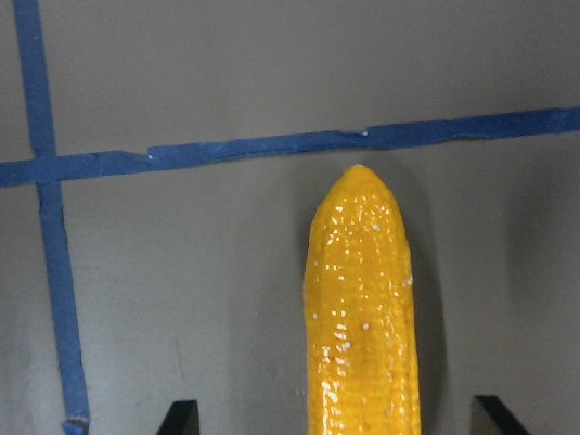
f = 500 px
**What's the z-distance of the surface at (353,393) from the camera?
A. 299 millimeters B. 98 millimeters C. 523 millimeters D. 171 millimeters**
D.

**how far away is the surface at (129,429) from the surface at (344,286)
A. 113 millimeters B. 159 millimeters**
A.

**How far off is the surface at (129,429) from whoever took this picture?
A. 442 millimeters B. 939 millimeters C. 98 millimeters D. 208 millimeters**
D.

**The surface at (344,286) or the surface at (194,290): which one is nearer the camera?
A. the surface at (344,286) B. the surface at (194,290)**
A.

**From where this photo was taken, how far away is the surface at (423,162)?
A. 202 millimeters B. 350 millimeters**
A.

